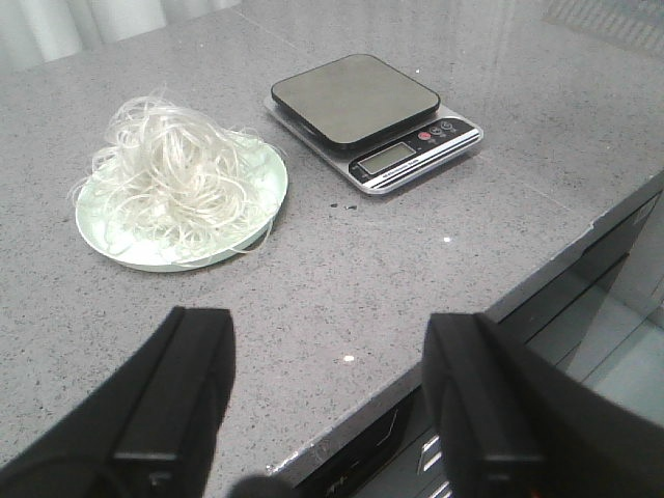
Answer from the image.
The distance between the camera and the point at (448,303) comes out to 15 inches.
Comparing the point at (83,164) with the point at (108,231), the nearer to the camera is the point at (108,231).
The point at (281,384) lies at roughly 13 inches from the camera.
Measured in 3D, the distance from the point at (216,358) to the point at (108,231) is 15 inches.
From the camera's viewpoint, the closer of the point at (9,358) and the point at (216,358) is the point at (216,358).
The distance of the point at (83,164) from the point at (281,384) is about 13 inches.
